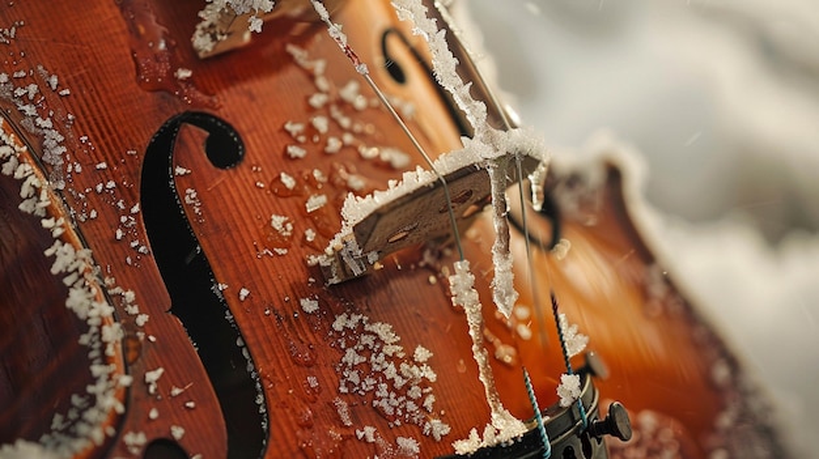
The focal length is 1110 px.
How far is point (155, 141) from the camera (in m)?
0.190
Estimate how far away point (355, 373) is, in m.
0.183
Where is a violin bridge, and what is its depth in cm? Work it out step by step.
Pixel: (412, 220)
Edges: (323, 270), (530, 157)
Span in the image = sqrt((530 - 323)**2 + (270 - 157)**2) = 236 px
Actual span ~ 3.9 cm
Distance from the camera = focal length * actual span / span in the image = 1110 * 3.9 / 236 = 18.3 cm
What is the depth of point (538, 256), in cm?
22.2
